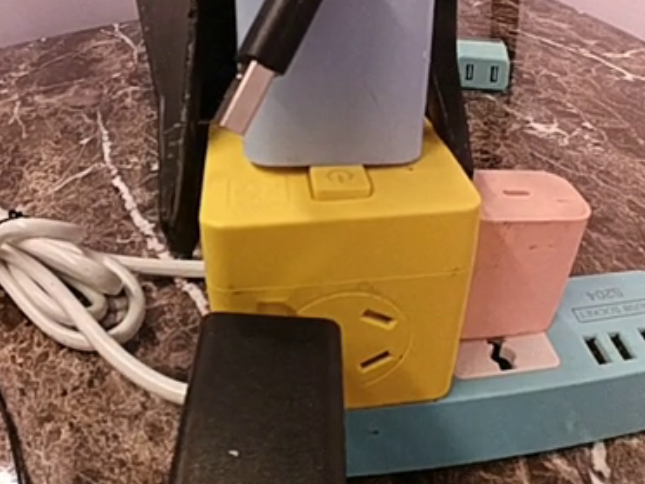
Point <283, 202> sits 5 inches from the camera.
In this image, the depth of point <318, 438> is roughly 3 inches.
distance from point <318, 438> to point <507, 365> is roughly 4 inches
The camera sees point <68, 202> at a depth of 12 inches.
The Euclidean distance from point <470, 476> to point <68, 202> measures 10 inches.
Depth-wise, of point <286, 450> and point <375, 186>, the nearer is point <286, 450>.
